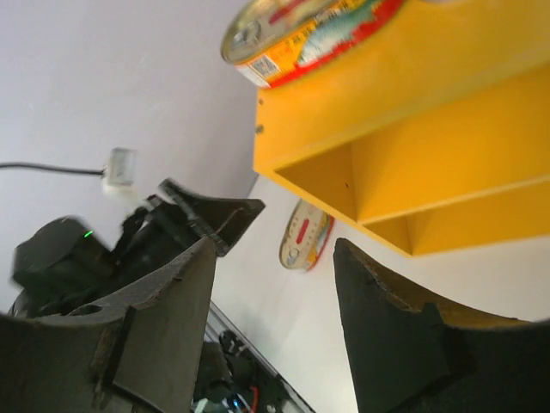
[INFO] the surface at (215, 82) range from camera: 0.742m
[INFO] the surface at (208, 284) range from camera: 0.134m
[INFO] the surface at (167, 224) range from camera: 0.338m
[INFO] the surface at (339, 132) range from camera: 0.232m
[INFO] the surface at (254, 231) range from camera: 0.762m
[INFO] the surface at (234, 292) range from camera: 0.741m
